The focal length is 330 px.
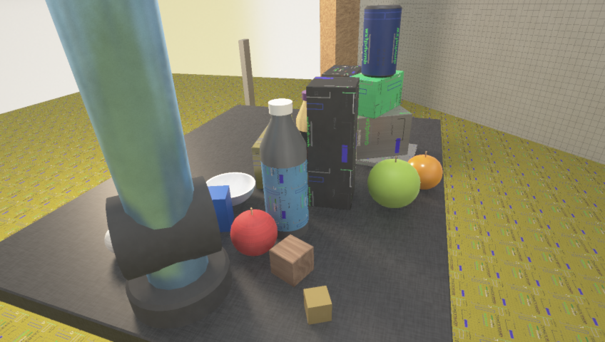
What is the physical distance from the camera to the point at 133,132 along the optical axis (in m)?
0.254

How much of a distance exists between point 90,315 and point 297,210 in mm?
269

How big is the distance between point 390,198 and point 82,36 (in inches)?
16.64

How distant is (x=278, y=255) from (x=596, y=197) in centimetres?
235.8

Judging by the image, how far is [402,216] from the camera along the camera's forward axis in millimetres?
522

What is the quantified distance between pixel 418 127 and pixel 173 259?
709 mm

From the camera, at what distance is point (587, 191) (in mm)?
2031

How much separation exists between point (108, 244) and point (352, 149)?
357 mm

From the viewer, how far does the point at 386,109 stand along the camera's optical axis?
66.5 cm

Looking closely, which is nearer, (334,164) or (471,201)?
(334,164)

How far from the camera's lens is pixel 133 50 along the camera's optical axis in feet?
0.736

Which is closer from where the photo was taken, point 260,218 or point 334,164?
point 260,218

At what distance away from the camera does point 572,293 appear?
1356 mm

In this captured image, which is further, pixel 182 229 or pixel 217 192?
pixel 217 192

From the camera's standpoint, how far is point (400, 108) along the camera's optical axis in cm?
68.9

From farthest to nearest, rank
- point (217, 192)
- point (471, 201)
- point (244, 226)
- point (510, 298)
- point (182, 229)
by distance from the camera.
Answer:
point (471, 201) > point (510, 298) > point (217, 192) > point (244, 226) > point (182, 229)

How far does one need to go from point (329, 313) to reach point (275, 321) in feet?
0.196

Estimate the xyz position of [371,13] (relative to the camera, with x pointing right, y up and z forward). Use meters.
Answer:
(0.121, 0.275, 0.585)

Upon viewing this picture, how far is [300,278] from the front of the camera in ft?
1.337

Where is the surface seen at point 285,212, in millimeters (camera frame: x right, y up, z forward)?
(-23, -57, 459)

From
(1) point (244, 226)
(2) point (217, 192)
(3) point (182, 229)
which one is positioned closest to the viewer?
(3) point (182, 229)

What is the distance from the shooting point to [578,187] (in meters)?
2.070

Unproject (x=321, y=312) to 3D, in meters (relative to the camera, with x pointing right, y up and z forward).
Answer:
(0.020, -0.148, 0.351)
